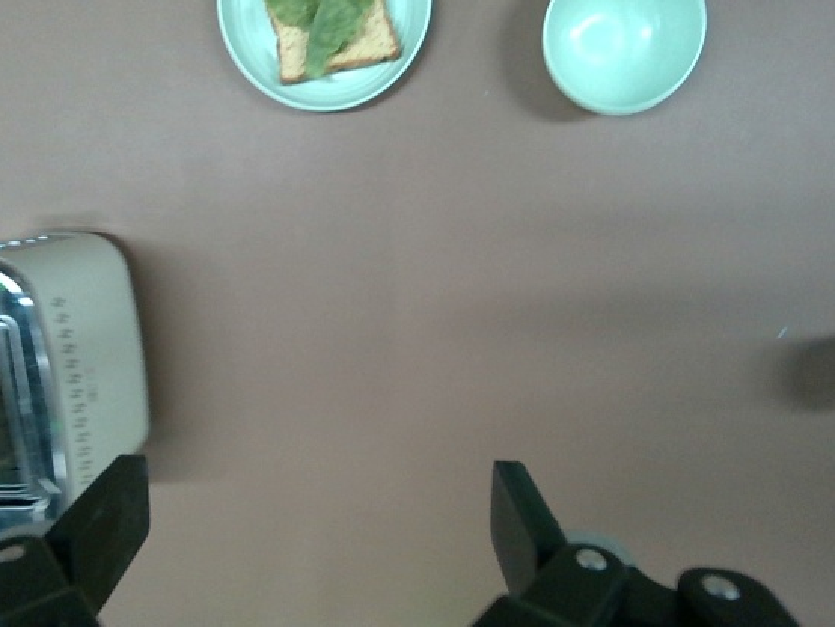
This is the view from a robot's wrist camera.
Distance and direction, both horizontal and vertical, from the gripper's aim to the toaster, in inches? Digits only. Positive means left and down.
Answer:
9.7, 0.0
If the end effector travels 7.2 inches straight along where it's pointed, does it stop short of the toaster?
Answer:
yes
